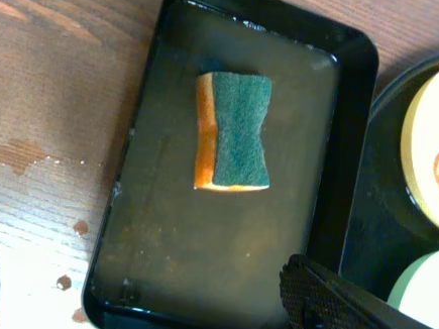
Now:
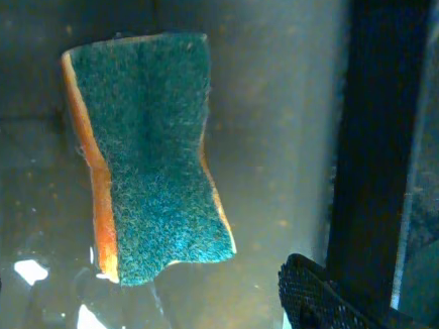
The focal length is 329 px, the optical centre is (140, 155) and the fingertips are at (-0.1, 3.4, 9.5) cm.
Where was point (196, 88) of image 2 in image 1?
[263, 100]
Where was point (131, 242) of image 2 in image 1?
[223, 163]
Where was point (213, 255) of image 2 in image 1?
[259, 181]
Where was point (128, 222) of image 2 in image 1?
[223, 153]
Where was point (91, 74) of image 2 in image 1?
[220, 83]
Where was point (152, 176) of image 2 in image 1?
[237, 136]
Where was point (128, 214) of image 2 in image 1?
[224, 149]
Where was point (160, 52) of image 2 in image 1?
[250, 82]
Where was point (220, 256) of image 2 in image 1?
[262, 183]
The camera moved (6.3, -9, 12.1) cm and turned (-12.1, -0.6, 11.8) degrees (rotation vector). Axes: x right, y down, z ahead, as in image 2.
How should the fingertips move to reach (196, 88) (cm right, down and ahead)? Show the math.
In image 1: (263, 100)
Lens distortion: small
Corrected for the turn = (263, 100) rotated by (12.1, 0.6, -11.8) degrees = (253, -2)
Parallax in y = -2 − 88 = -90 px
Pixels from centre = -2 − 155 = -157 px
Depth = (focal length × move down − pixels from centre × move ahead) ÷ parallax = (329 × (-9) − (-157) × 12.1) ÷ (-90) = (-2961 − (-1899.7)) ÷ (-90) = -1061.3 ÷ (-90) = 11.8 cm
Right of the camera = (x − centre x) × depth ÷ focal length = (196 − 140) × 11.8 ÷ 329 = 2.0 cm
Down from the camera = (y − centre y) × depth ÷ focal length = (88 − 155) × 11.8 ÷ 329 = -2.4 cm
From the fingertips = (right, down, depth) − fingertips = (2.0, -2.4, 11.8) − (-0.1, 3.4, 9.5) = (2.1, -5.8, 2.3) cm
Between the fingers? no
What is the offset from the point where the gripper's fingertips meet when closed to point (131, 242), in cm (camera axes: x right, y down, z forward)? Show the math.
In image 1: (223, 163)
Lens distortion: small
Corrected for the turn = (223, 163) rotated by (12.1, 0.6, -11.8) degrees = (221, 75)
Parallax in y = 75 − 242 = -167 px
Pixels from centre = 75 − 155 = -80 px
Depth = (focal length × move down − pixels from centre × move ahead) ÷ parallax = (329 × (-9) − (-80) × 12.1) ÷ (-167) = (-2961 − (-968)) ÷ (-167) = -1993 ÷ (-167) = 11.9 cm
Right of the camera = (x − centre x) × depth ÷ focal length = (131 − 140) × 11.9 ÷ 329 = -0.3 cm
Down from the camera = (y − centre y) × depth ÷ focal length = (242 − 155) × 11.9 ÷ 329 = 3.1 cm
From the fingertips = (right, down, depth) − fingertips = (-0.3, 3.1, 11.9) − (-0.1, 3.4, 9.5) = (-0.2, -0.3, 2.4) cm
Between the fingers? no
